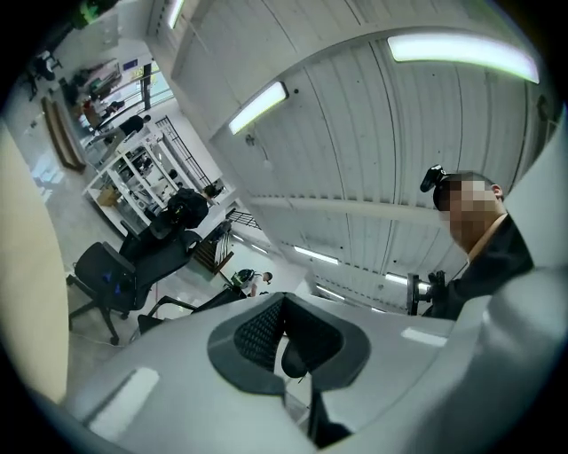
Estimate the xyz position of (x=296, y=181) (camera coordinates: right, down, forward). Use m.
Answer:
(0.250, -0.827, 2.380)

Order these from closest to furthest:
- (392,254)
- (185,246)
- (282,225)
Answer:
(185,246)
(392,254)
(282,225)

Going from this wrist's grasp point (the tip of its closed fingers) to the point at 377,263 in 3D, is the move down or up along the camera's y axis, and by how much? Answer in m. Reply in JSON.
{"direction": "down", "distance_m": 0.791}

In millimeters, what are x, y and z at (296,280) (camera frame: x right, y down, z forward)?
(523, 2106, 4927)

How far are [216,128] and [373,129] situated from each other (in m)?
2.683

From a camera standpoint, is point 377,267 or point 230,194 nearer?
point 377,267

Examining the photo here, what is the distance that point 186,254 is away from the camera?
85.5cm

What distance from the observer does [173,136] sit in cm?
543.9

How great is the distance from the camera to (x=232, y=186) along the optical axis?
349.6cm

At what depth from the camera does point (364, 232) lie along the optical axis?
2241 mm

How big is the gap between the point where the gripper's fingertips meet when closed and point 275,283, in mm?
5465

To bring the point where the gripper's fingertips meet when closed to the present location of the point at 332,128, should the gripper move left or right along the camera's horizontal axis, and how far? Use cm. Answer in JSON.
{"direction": "right", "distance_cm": 58.3}

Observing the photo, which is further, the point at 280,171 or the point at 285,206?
the point at 285,206

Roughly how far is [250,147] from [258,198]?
1.427 m

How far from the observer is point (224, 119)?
1.880m

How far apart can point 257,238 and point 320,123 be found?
519.8 cm

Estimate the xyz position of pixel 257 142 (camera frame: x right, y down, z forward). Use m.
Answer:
(-0.462, -1.530, 2.180)

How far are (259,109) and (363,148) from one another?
1310 millimetres

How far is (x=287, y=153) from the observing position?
2.035 meters

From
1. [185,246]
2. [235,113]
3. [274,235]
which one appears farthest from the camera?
[274,235]

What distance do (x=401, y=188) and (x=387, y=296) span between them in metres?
3.641

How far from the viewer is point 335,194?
2079 millimetres

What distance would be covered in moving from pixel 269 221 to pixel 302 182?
228.3 cm

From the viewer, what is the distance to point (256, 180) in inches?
122.95

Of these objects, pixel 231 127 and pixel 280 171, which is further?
pixel 280 171

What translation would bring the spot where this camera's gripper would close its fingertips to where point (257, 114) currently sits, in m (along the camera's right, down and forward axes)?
(-0.320, -1.424, 1.239)

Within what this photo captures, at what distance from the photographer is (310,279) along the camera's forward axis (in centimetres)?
526.5
